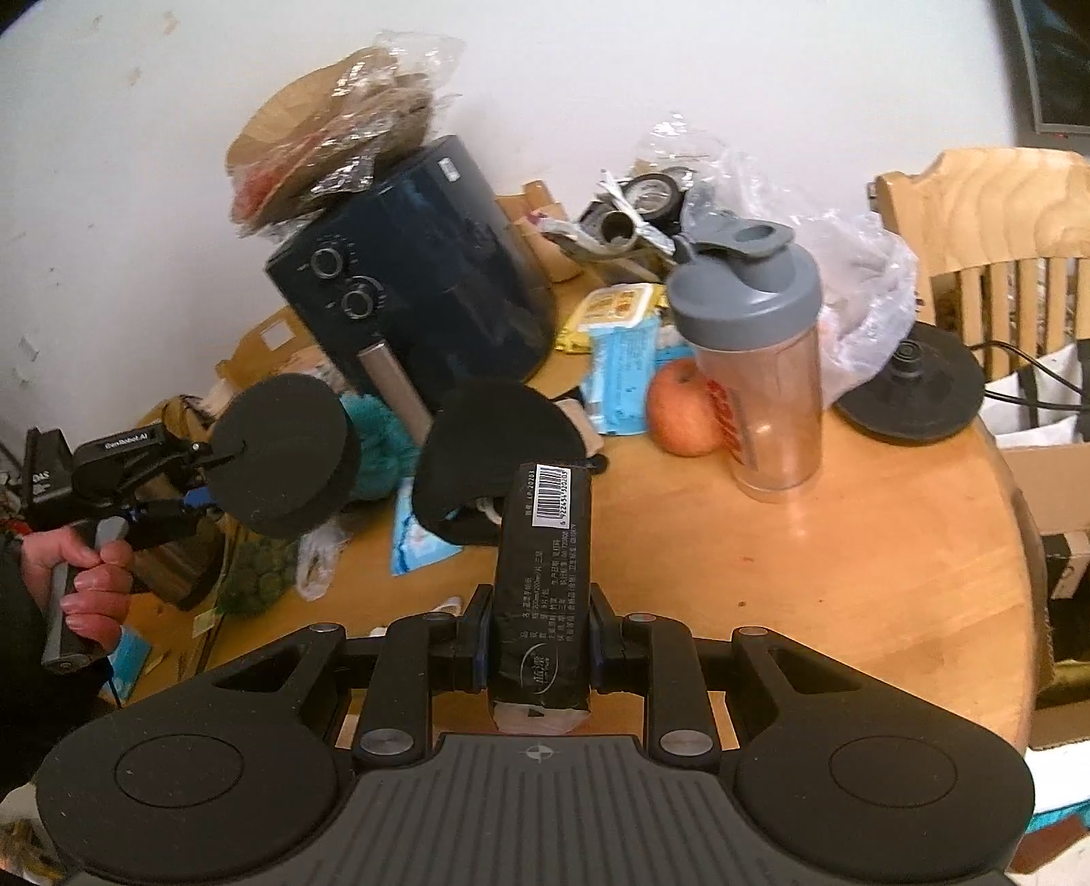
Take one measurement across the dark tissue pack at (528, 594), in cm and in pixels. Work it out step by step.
Real size ≈ 2.4 cm
Endpoints: (492, 594), (590, 596)
Apparent size = √((590 - 492)² + (596 - 594)²) = 98 px
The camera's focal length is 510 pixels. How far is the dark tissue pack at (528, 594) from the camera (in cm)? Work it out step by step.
Depth = focal length × real size / apparent size = 510 × 2.4 / 98 = 12.5 cm
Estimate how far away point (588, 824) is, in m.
0.047
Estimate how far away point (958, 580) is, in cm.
23.2
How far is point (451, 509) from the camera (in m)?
0.368
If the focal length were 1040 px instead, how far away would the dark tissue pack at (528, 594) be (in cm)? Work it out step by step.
Depth = focal length × real size / apparent size = 1040 × 2.4 / 98 = 25.5 cm
